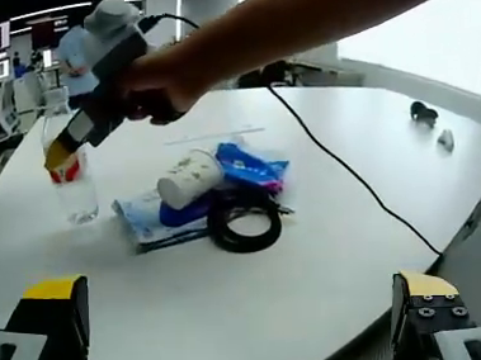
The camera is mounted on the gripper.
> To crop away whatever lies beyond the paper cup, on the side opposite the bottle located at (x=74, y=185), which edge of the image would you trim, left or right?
Right.
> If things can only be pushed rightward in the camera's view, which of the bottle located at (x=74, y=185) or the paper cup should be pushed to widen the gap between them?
The paper cup.
